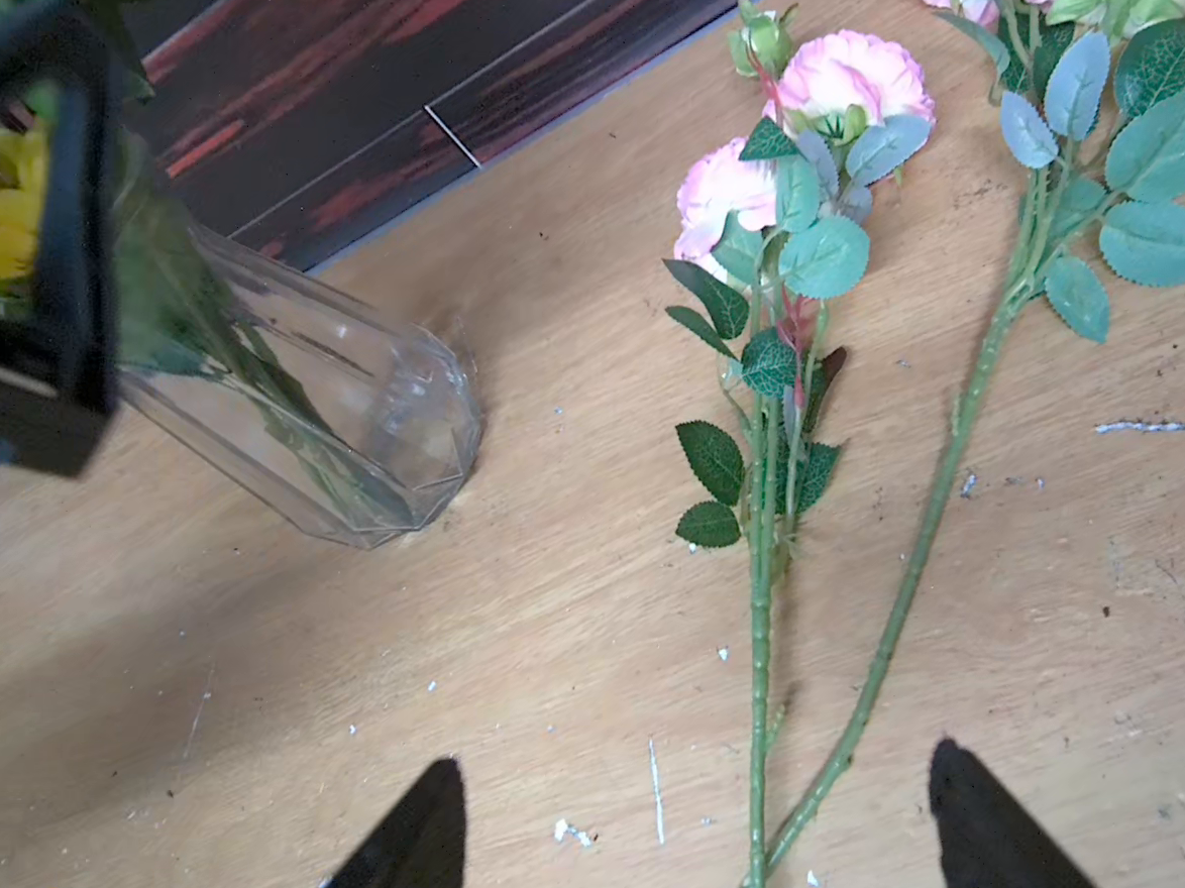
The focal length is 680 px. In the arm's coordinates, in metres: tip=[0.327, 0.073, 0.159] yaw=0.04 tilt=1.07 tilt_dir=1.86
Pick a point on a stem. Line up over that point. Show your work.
Stem: pixel (1017, 295)
Going straight down, the gripper lands at: (889, 829)
Gap right in the image: about 0.077 m
Gap up in the image: about 0.161 m
Image right, in the arm's axes = (cos(yaw), sin(yaw)) = (cos(0.04), sin(0.04)) = (0.999, 0.040)
Image up, in the arm's axes = (-sin(yaw), cos(yaw)) = (-0.040, 0.999)
Move = gap right * image right + gap up * image up = 0.077 * (0.999, 0.040) + 0.161 * (-0.040, 0.999) = (0.070, 0.164) m
Target = tip + move = (0.327, 0.073) + (0.070, 0.164) = (0.397, 0.237) m
Length of the move = sqrt(0.070^2 + 0.164^2) = 0.178 m
Lined up before the move (within 0.02 m)? 0.178 >= 0.02, so no
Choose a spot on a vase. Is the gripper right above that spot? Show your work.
Vase: pixel (318, 396)
Going straight down, the gripper lands at: (889, 829)
Gap right in the image: about -0.214 m
Gap up in the image: about 0.157 m
Image right, in the arm's axes = (cos(yaw), sin(yaw)) = (cos(0.04), sin(0.04)) = (0.999, 0.040)
Image up, in the arm's axes = (-sin(yaw), cos(yaw)) = (-0.040, 0.999)
Move = gap right * image right + gap up * image up = -0.214 * (0.999, 0.040) + 0.157 * (-0.040, 0.999) = (-0.220, 0.148) m
Target = tip + move = (0.327, 0.073) + (-0.220, 0.148) = (0.107, 0.221) m
Length of the move = sqrt((-0.220)^2 + 0.148^2) = 0.265 m
Lined up (within 0.02 m)? 0.265 >= 0.02, so no
